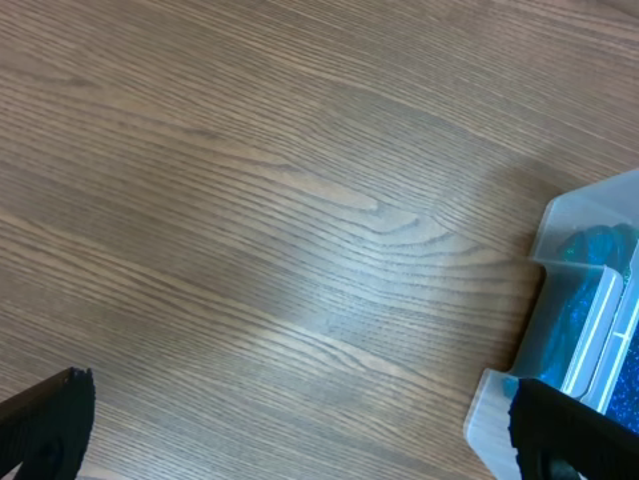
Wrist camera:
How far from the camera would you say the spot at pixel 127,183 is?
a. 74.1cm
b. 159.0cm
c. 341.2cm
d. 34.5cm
d
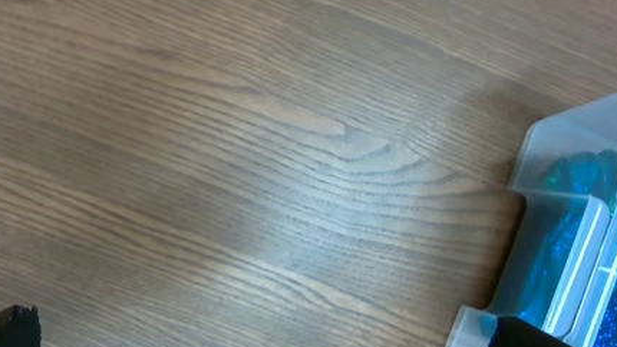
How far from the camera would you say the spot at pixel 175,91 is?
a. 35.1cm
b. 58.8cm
a
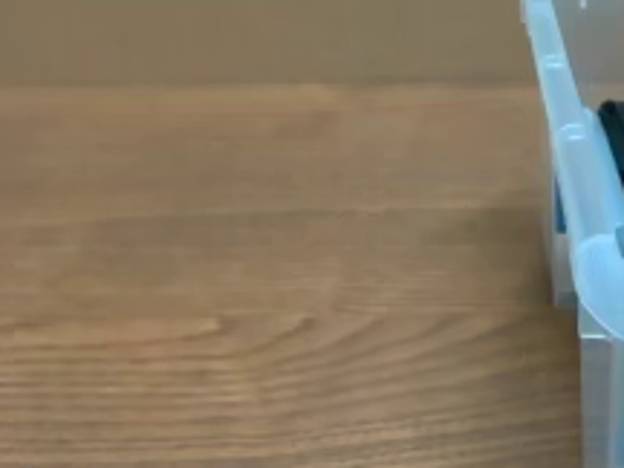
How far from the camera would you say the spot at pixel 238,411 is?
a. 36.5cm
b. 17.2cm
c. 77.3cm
a
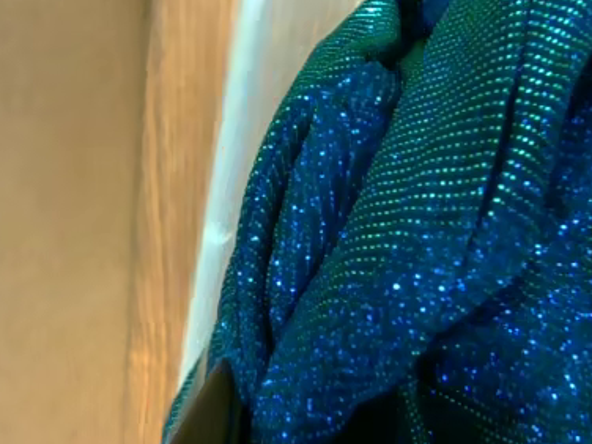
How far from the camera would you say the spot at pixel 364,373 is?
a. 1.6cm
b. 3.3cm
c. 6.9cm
c
